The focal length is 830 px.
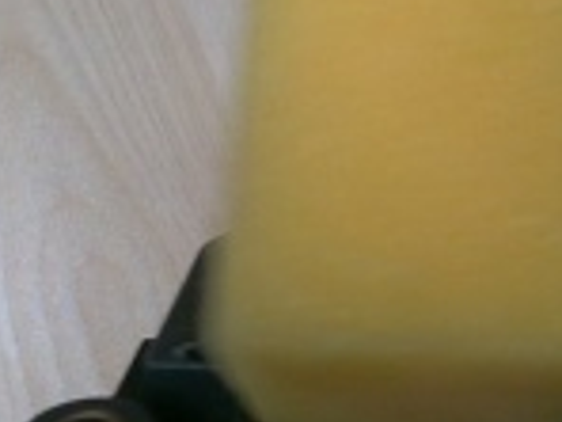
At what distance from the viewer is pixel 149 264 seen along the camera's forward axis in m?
0.160

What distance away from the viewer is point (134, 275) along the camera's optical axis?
0.522 ft

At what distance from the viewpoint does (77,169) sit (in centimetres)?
16.8

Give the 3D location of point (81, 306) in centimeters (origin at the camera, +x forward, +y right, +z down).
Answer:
(15.7, -3.7, 1.8)

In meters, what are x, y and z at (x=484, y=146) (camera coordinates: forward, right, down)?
(0.050, 0.013, -0.004)

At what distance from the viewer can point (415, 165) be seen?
50 mm

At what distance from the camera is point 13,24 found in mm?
182

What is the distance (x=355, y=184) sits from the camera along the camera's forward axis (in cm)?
5.1

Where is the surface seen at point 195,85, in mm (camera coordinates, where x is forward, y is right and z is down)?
(174, -17, -26)

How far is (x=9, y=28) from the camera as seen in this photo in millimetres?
181

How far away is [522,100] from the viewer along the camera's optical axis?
0.050 metres

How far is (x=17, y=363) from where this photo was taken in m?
0.154
